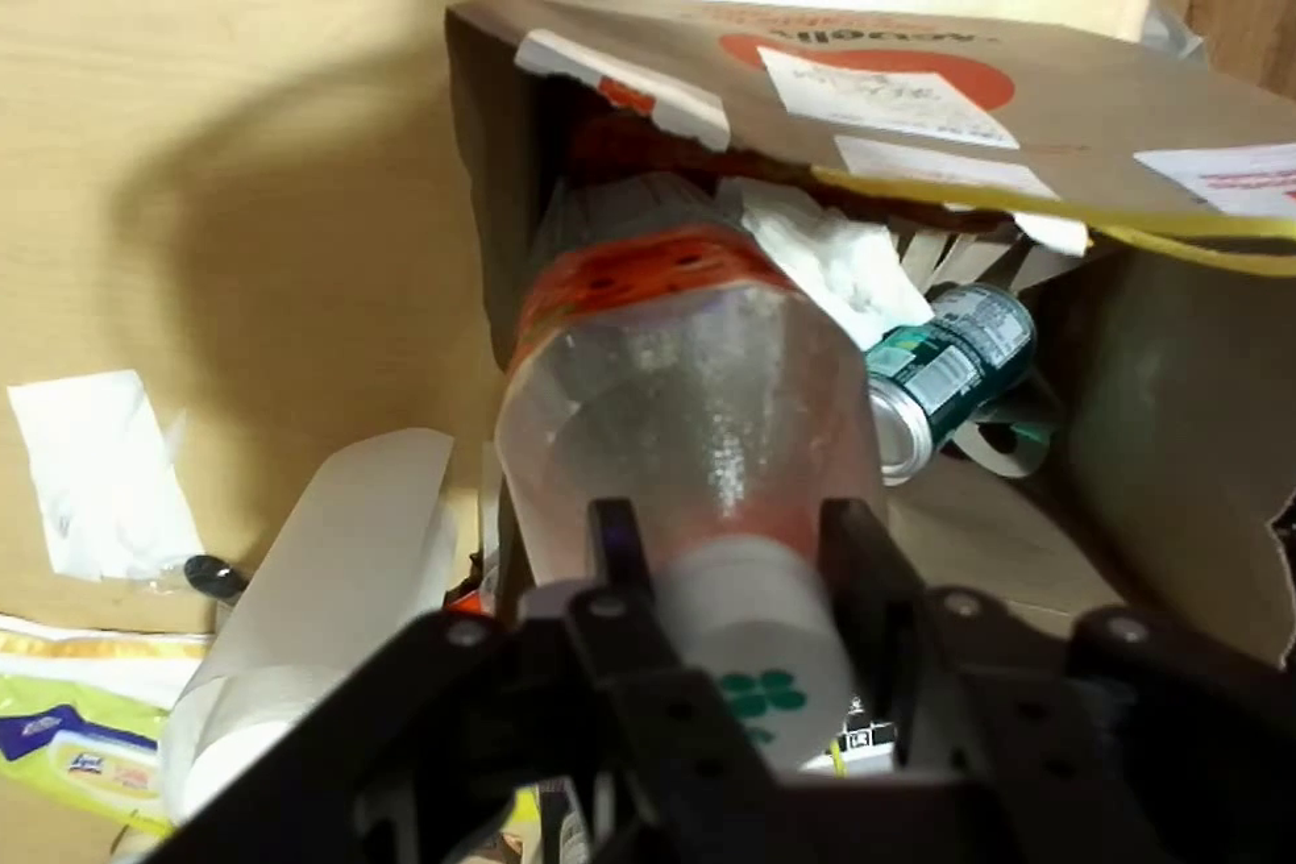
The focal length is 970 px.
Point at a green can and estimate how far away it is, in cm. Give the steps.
Position in the image: (950, 368)
Endpoints: (898, 327), (973, 412)
Size in pixels = √((973 - 898)² + (412 - 327)²) = 113 px
True size ≈ 5.2 cm
Depth = focal length × true size / size in pixels = 970 × 5.2 / 113 = 44.6 cm
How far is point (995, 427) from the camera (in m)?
0.490
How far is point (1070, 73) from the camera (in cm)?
43.0
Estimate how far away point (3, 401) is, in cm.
70.1
